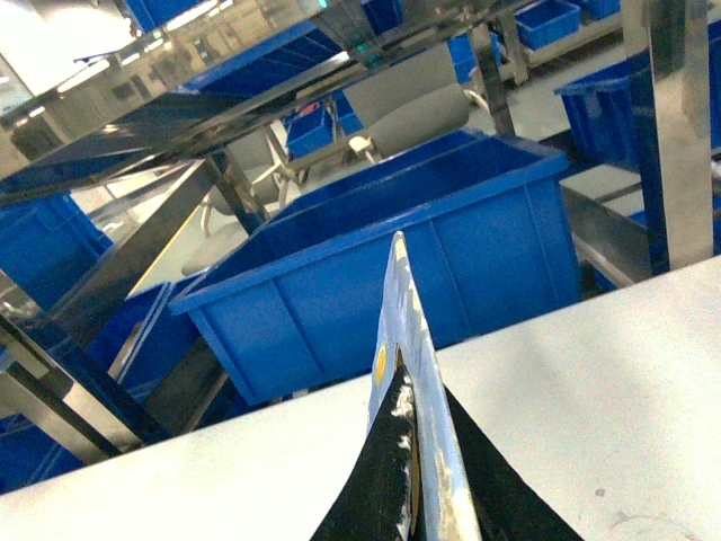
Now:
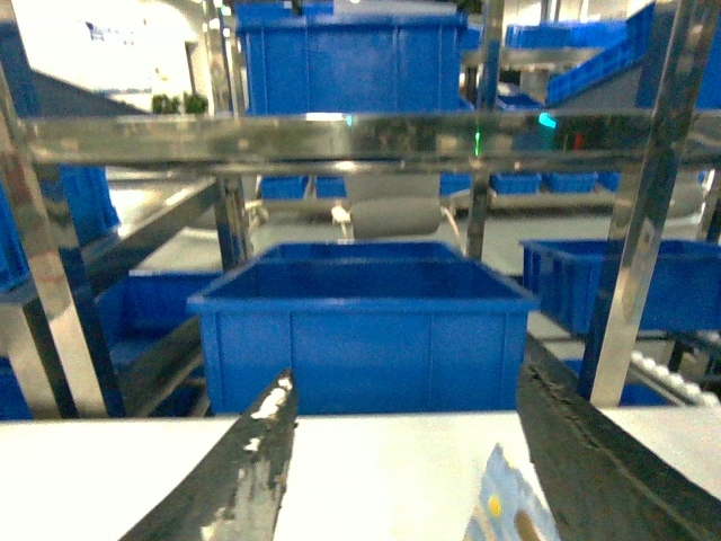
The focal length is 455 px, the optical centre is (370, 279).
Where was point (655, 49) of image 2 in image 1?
out of view
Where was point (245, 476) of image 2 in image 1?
on the gripper
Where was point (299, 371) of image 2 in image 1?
[312, 336]
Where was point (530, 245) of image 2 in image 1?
[566, 89]
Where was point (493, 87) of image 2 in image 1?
out of view
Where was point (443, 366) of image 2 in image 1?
[470, 277]
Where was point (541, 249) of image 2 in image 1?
[579, 88]
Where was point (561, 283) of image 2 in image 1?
[615, 119]
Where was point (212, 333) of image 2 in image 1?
[208, 327]
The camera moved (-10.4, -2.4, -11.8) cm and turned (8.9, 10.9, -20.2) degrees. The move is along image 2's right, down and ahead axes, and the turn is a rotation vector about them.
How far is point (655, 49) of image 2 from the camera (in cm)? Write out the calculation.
Same point in image 1: out of view, so can't triangulate
Depth ≈ 42.7 cm
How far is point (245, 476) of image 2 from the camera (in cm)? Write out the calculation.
Same point in image 1: it moves with the camera, so can't triangulate
Depth ≈ 6.9 cm
